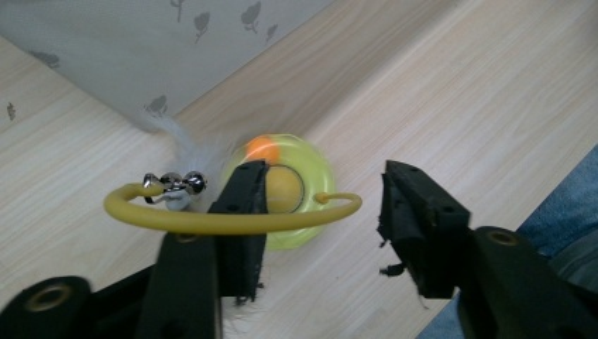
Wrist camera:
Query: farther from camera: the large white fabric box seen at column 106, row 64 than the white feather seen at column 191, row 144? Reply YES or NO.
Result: NO
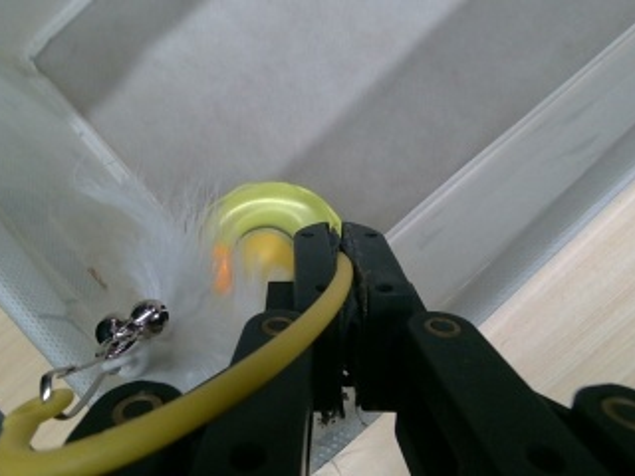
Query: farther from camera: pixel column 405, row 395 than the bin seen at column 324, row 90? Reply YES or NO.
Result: NO
